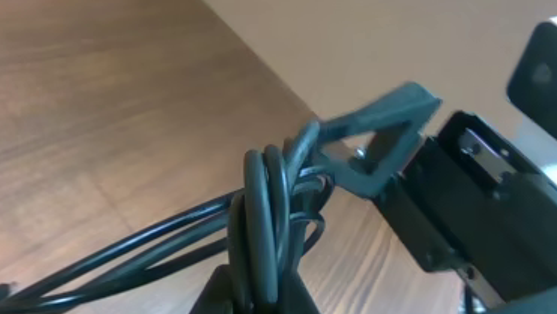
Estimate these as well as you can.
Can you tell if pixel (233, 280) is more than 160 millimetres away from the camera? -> No.
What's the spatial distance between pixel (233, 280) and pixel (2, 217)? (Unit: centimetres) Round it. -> ~46 centimetres.
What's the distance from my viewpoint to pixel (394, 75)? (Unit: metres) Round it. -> ~0.84 metres.
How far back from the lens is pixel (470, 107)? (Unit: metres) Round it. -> ~0.80 metres.
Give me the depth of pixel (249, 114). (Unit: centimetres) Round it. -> ~81 centimetres.
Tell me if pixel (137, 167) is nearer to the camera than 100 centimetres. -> Yes.
